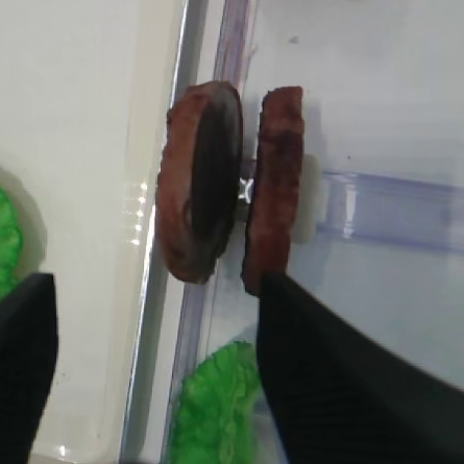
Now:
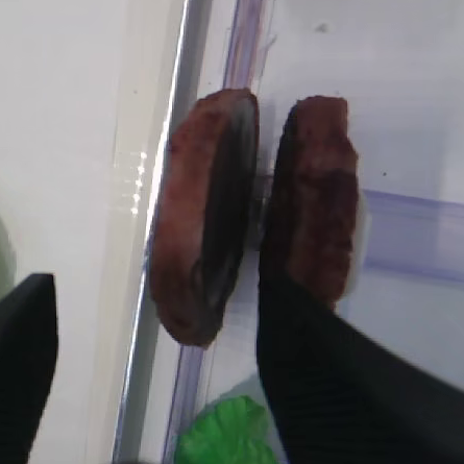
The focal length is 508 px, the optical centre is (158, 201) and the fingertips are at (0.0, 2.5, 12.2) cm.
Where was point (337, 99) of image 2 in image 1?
[294, 87]
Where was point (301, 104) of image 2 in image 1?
[270, 93]
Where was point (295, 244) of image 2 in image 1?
[259, 187]
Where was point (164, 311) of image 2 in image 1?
[164, 244]
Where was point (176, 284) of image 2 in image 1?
[172, 219]
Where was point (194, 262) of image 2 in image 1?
[185, 202]
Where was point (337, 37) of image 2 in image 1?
[305, 48]
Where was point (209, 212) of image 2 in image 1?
[196, 167]
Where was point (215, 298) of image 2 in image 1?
[208, 249]
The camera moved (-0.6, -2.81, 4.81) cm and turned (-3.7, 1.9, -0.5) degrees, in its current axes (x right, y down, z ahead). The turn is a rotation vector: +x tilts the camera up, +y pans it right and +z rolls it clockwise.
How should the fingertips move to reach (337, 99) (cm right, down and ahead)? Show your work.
In image 1: (294, 87)
Lens distortion: small
With the camera's turn undone = (294, 87) rotated by (3.7, -1.9, 0.5) degrees = (279, 54)
Parallax in x = 279 - 337 = -58 px
Pixels from centre = 279 - 158 = 121 px
Depth = (focal length × move right - pixels from centre × move ahead) / parallax = (508 × (-0.6) - 121 × 4.81) / (-58) = (-304.8 - 582.01) / (-58) = -886.81 / (-58) = 15.3 cm
Right of the camera = (x - centre x) × depth / focal length = (337 - 158) × 15.3 / 508 = 5.4 cm
Down from the camera = (y - centre y) × depth / focal length = (99 - 201) × 15.3 / 508 = -3.1 cm
Offset = (right, down, depth) - fingertips = (5.4, -3.1, 15.3) - (0.0, 2.5, 12.2) = (5.4, -5.6, 3.1) cm
Is that point where the fingertips would close? no
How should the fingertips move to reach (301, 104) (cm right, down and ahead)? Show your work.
In image 1: (270, 93)
Lens distortion: small
With the camera's turn undone = (270, 93) rotated by (3.7, -1.9, 0.5) degrees = (255, 60)
Parallax in x = 255 - 301 = -46 px
Pixels from centre = 255 - 158 = 97 px
Depth = (focal length × move right - pixels from centre × move ahead) / parallax = (508 × (-0.6) - 97 × 4.81) / (-46) = (-304.8 - 466.57) / (-46) = -771.37 / (-46) = 16.8 cm
Right of the camera = (x - centre x) × depth / focal length = (301 - 158) × 16.8 / 508 = 4.7 cm
Down from the camera = (y - centre y) × depth / focal length = (104 - 201) × 16.8 / 508 = -3.2 cm
Offset = (right, down, depth) - fingertips = (4.7, -3.2, 16.8) - (0.0, 2.5, 12.2) = (4.7, -5.7, 4.6) cm
Is that point where the fingertips would close? no
